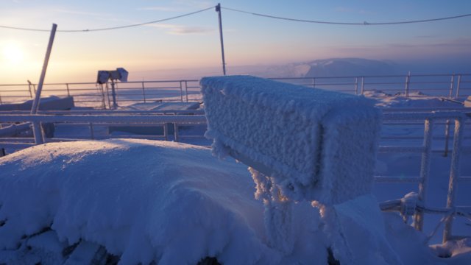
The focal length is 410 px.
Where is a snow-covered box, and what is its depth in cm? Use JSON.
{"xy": [295, 135], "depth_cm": 146.6}
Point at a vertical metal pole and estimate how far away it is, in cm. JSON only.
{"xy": [453, 177], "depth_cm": 307.5}
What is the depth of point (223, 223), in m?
1.953
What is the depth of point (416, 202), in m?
3.097
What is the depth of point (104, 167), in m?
2.332
